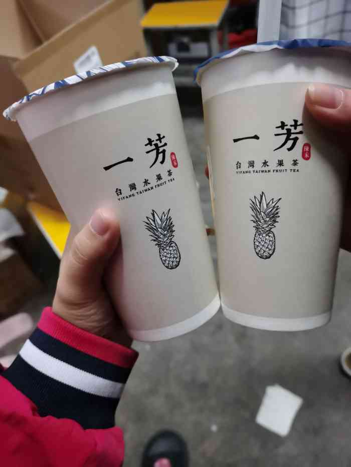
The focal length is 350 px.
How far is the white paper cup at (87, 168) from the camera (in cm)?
20.1
